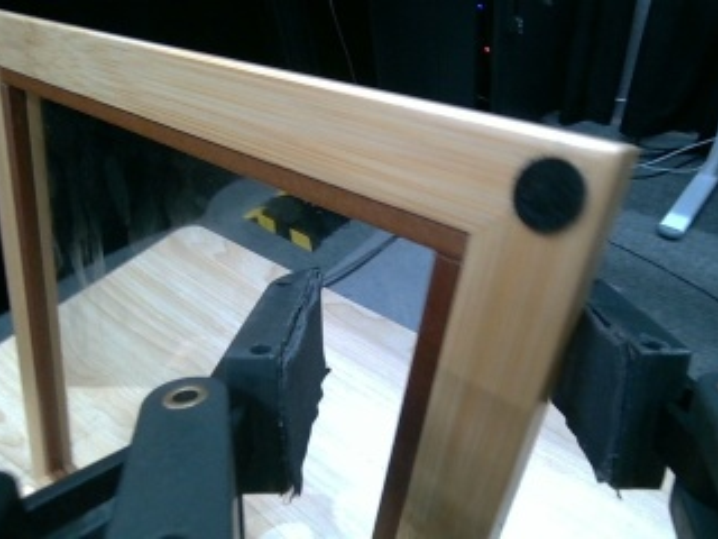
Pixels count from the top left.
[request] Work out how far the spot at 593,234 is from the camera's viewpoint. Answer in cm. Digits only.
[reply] 5.9
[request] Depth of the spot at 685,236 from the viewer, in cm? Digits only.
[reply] 134.6
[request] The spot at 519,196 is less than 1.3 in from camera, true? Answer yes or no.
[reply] No
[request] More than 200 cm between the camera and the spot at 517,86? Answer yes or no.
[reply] No
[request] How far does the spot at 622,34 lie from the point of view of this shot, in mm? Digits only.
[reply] 1636
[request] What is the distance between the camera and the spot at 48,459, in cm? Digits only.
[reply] 25.0
